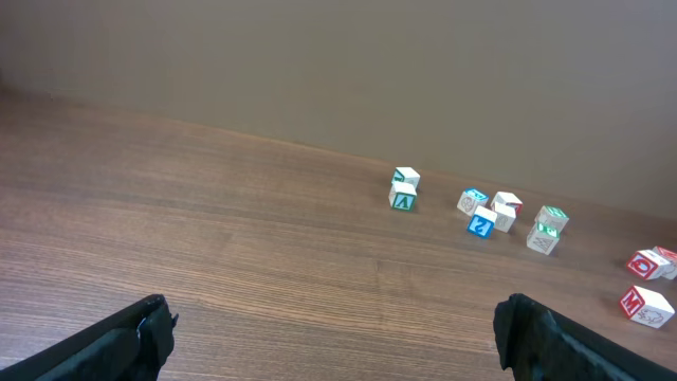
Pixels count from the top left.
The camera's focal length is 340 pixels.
width of the pale cube at (x=544, y=234) (inches) = 1.4
the ball cube at (x=403, y=192) aperture needed (inches) = 1.5
